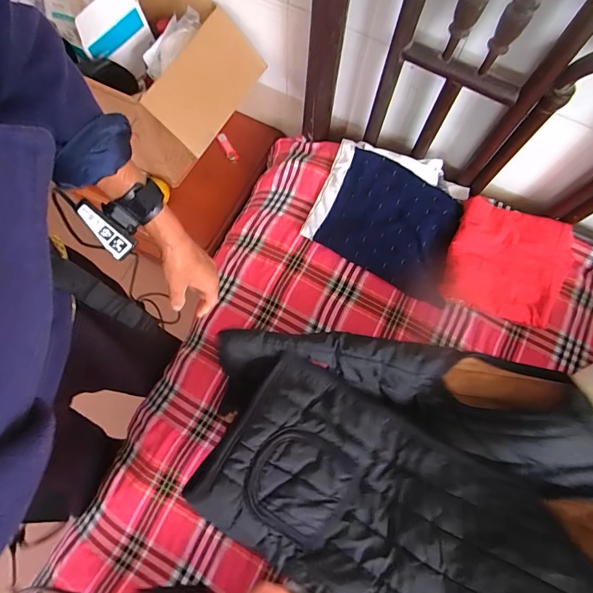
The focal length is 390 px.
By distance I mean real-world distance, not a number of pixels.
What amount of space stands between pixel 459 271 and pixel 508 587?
46.0cm

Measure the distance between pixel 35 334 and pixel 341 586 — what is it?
504 millimetres

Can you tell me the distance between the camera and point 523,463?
0.508m

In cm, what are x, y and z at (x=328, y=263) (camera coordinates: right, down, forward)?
(6.1, -6.3, 74.4)

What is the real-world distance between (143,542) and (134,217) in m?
0.517

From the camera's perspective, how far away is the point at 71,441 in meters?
0.757

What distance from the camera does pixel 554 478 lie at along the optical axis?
1.639ft

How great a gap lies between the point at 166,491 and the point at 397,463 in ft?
1.213

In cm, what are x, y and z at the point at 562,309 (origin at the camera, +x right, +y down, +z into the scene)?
(49.4, 2.3, 73.0)

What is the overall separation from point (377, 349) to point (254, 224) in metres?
0.370

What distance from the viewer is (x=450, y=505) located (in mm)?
525

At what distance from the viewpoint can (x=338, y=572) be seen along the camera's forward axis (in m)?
0.503

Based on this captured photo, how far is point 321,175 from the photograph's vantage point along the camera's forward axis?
2.562ft

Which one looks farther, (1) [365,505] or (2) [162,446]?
(2) [162,446]

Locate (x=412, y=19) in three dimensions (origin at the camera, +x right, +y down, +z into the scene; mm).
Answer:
(157, -375, 531)

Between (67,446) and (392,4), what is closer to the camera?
(392,4)

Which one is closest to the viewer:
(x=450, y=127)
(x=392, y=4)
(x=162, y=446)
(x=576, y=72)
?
(x=576, y=72)

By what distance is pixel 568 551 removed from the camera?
0.450m

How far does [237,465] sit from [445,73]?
62.3 cm

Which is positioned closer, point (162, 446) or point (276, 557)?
point (276, 557)

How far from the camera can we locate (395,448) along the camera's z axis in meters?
0.572

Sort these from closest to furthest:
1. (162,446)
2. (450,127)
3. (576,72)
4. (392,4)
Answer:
(576,72)
(392,4)
(162,446)
(450,127)

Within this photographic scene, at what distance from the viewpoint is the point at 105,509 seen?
635 mm
